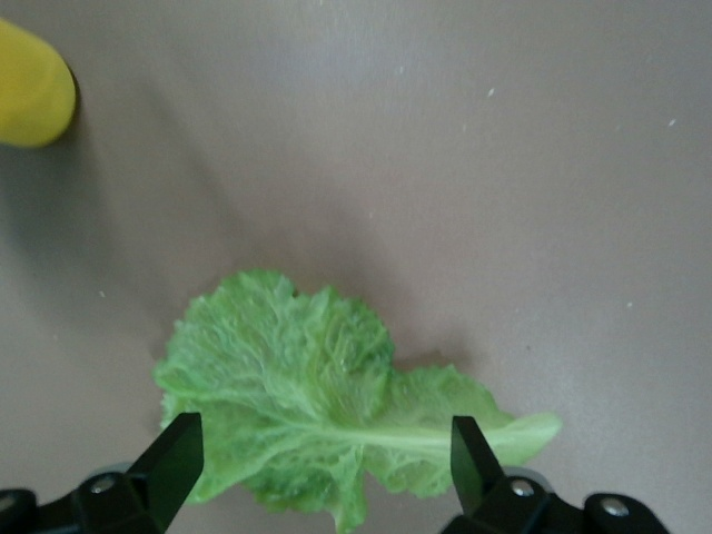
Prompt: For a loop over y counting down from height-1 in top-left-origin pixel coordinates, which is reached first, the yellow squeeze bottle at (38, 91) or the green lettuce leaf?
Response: the green lettuce leaf

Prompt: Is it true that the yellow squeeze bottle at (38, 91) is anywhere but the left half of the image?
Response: no

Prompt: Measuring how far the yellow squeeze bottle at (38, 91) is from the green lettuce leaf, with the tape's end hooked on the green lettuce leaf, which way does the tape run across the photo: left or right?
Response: left

